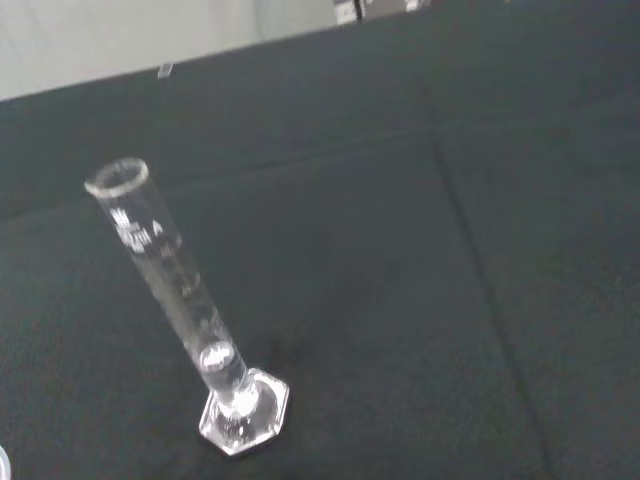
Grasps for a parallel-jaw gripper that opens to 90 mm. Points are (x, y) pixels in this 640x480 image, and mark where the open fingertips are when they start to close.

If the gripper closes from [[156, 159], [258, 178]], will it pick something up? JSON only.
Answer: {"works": false, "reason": "misses"}

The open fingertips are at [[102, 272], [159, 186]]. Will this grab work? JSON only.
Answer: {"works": true}

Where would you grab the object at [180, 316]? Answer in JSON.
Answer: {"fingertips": [[127, 254], [166, 199]]}

